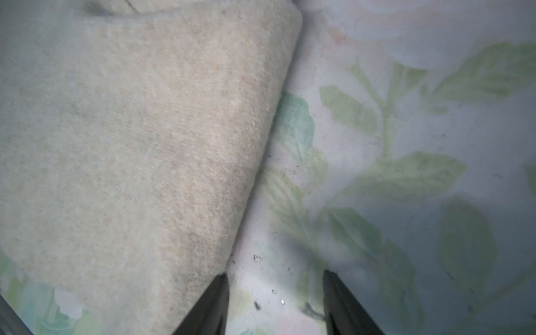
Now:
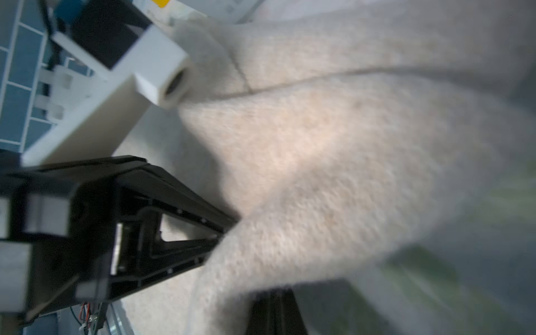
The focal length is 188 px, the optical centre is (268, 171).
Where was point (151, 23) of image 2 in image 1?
moved
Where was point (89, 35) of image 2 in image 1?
out of view
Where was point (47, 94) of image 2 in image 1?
out of view
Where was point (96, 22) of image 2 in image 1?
out of view
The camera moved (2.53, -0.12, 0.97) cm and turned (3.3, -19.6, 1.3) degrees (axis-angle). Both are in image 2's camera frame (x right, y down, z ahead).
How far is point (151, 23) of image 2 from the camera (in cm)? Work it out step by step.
Same point in image 1: it moved, so can't triangulate
Estimated depth ≈ 9.4 cm
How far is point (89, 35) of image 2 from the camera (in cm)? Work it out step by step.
Same point in image 1: out of view, so can't triangulate
Estimated depth ≈ 9.0 cm
